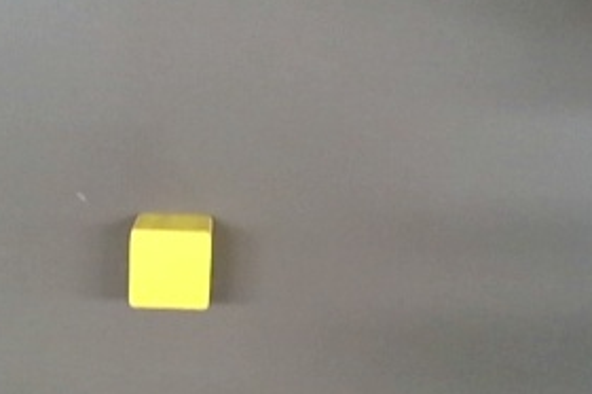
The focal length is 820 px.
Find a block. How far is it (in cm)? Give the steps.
Position in the image: (172, 242)
Endpoints: (129, 260), (209, 263)
Apparent size = √((209 - 129)² + (263 - 260)²) = 80 px
Physical size ≈ 4.9 cm
Depth = focal length × physical size / apparent size = 820 × 4.9 / 80 = 50.2 cm
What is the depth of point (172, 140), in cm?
53.8
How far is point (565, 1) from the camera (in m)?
0.52
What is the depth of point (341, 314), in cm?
55.7
